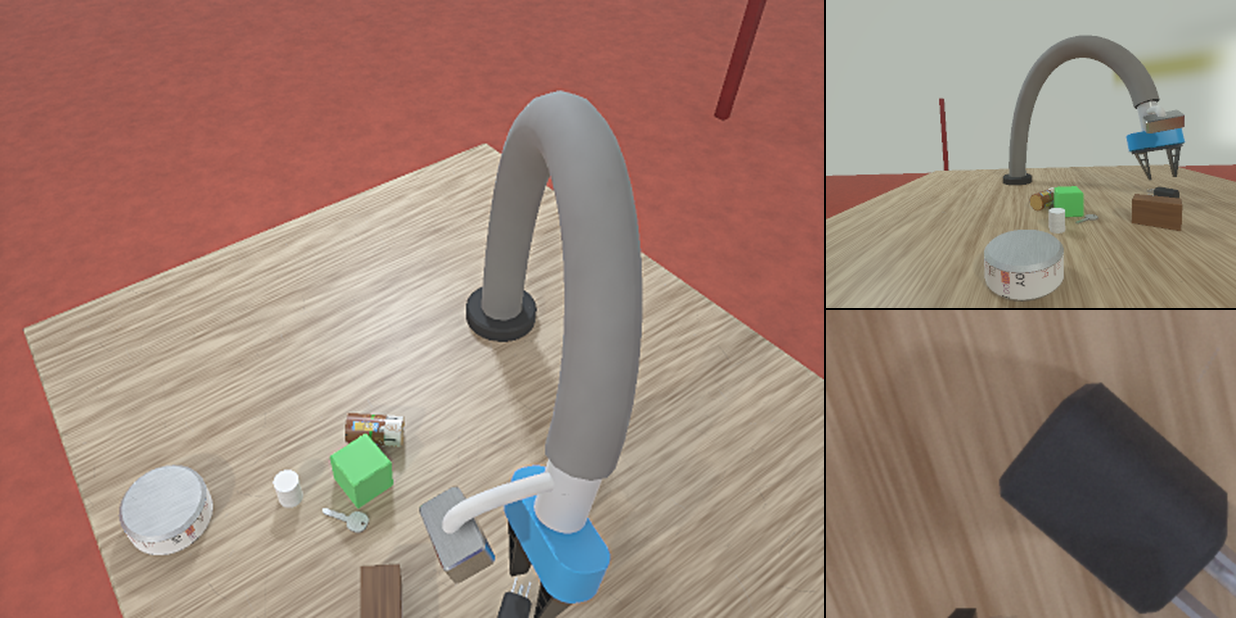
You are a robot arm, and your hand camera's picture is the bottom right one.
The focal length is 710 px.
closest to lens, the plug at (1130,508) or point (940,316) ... the plug at (1130,508)
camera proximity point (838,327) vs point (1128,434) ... point (1128,434)
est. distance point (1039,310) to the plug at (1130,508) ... 5.2 centimetres
